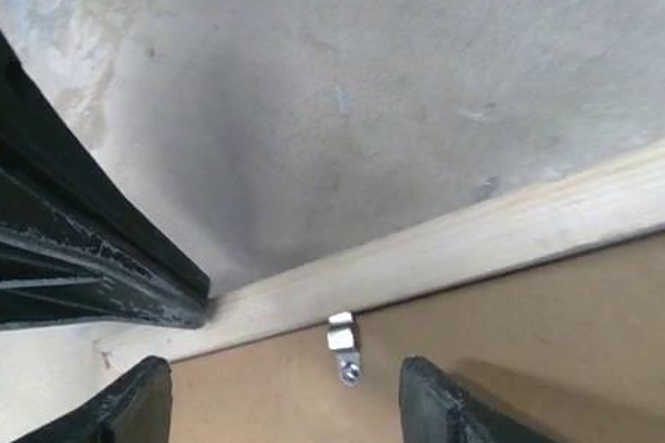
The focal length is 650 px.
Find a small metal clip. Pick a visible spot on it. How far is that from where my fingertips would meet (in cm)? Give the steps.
Where the fingertips would meet: pixel (284, 370), depth ≈ 15.0 cm
Small metal clip: pixel (342, 329), depth ≈ 17.2 cm
Ahead = object depth - fingertip depth = 17.2 - 15.0 = 2.2 cm
Right of the fingertips ≈ 1.5 cm
Down from the fingertips ≈ -0.8 cm
Total distance = sqrt(ahead^2 + right^2 + down^2) = sqrt(2.2^2 + 1.5^2 + (-0.8)^2) = 2.8 cm
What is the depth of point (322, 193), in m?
0.192
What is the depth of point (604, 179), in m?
0.124
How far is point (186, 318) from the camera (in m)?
0.189
